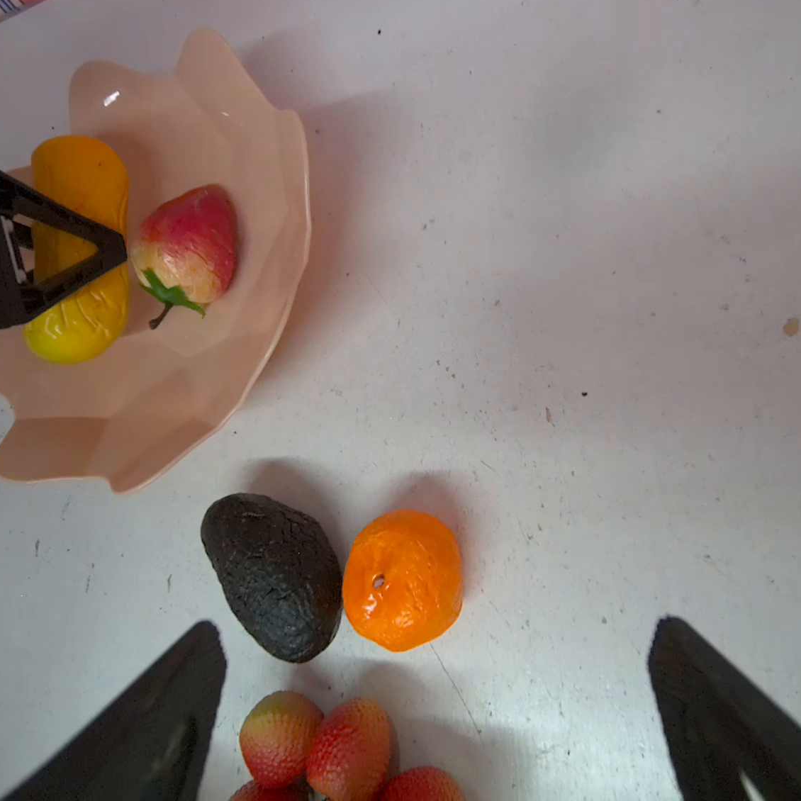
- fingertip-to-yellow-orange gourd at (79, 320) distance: 10.5 inches
